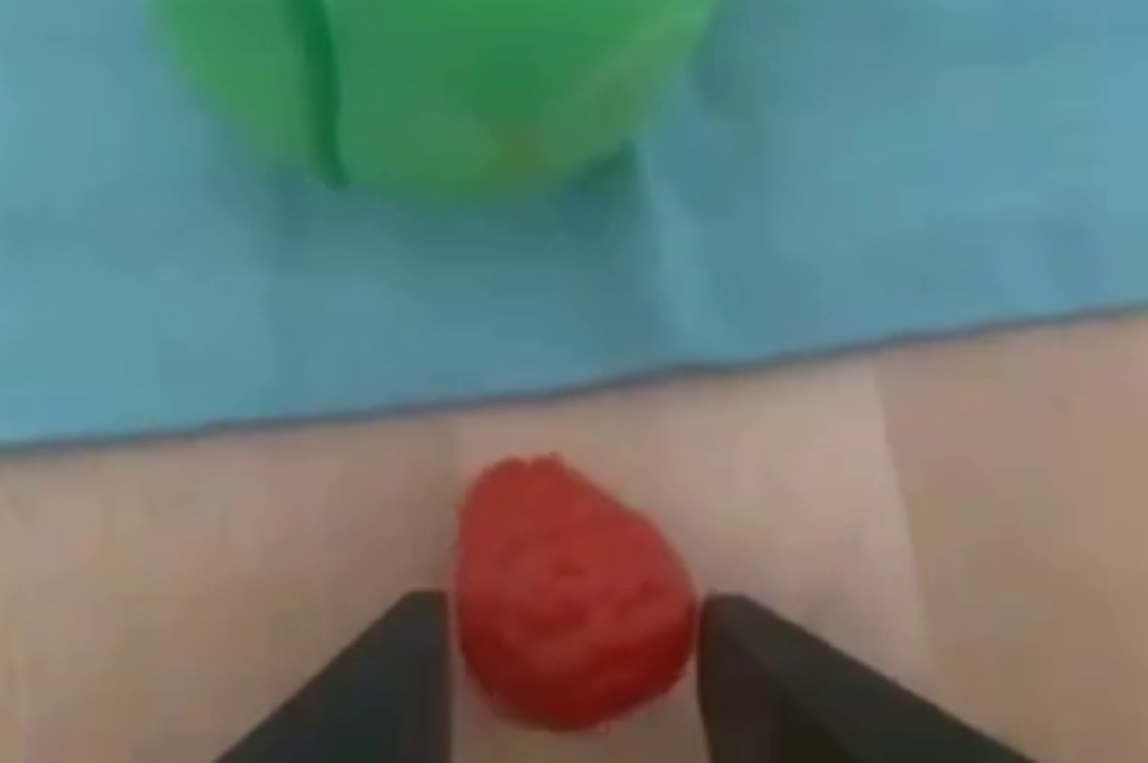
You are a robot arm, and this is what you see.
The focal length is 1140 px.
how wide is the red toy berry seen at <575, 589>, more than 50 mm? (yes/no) no
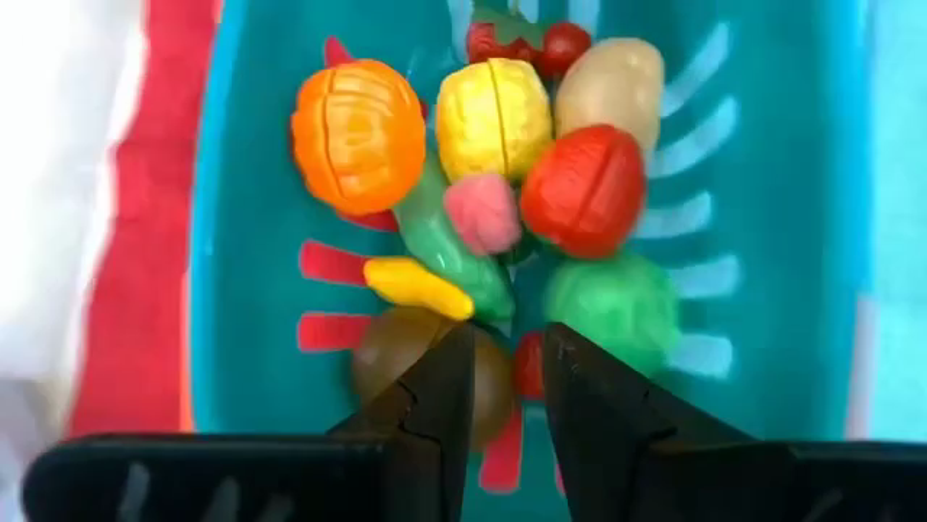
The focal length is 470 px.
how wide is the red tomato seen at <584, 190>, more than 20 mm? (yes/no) yes
